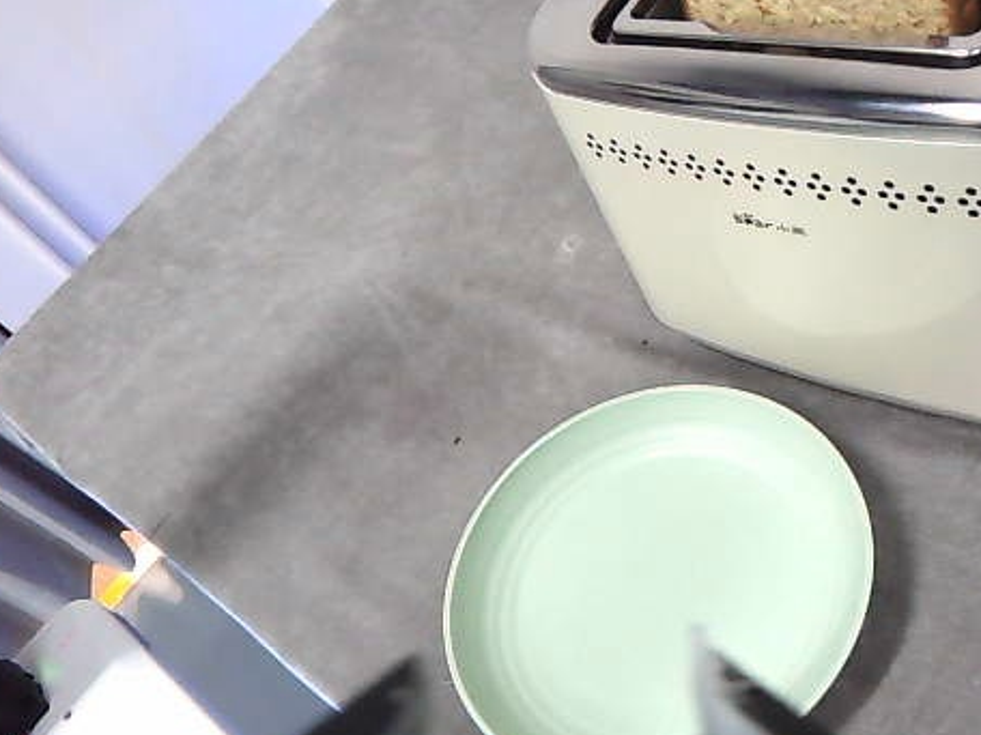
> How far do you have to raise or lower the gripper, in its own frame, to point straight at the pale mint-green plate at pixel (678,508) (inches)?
down 4.1 in
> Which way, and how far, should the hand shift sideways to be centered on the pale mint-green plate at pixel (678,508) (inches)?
right 2.1 in
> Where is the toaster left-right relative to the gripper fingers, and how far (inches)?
right 5.1 in
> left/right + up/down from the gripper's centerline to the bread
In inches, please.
right 4.2 in, up 4.0 in
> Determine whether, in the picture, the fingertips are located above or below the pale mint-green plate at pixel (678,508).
below
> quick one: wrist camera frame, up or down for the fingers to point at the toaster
up
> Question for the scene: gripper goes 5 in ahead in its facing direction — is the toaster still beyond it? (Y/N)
Y
